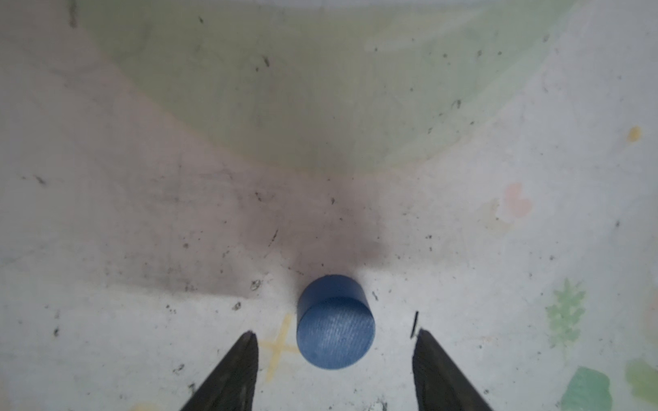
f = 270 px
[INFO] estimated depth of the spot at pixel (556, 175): 4.5 inches
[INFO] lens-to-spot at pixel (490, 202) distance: 4.5 inches
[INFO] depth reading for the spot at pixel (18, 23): 3.3 inches
